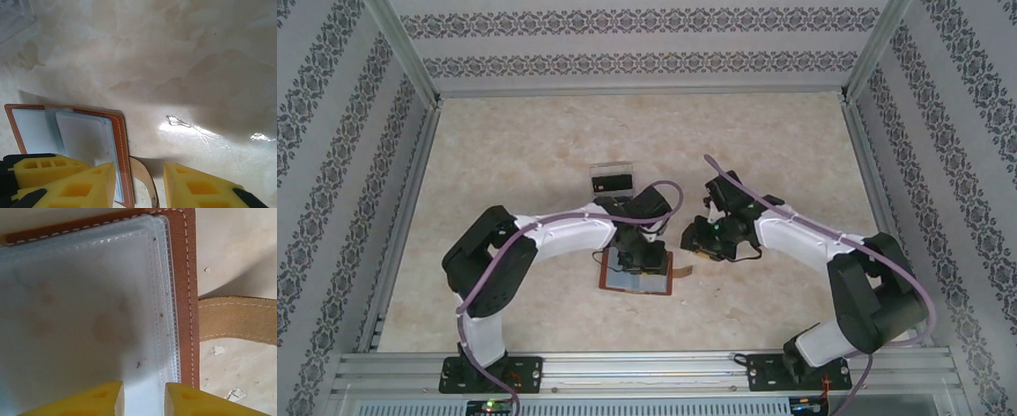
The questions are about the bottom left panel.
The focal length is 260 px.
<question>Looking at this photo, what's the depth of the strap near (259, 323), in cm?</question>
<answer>roughly 10.9cm</answer>
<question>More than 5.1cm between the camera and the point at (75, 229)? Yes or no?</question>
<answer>yes</answer>
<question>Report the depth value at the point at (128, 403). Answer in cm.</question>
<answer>roughly 10.6cm</answer>
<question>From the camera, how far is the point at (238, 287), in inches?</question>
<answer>roughly 4.5in</answer>
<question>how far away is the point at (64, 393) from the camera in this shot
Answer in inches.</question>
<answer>roughly 3.5in</answer>
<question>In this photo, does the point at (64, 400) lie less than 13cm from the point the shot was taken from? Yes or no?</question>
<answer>yes</answer>
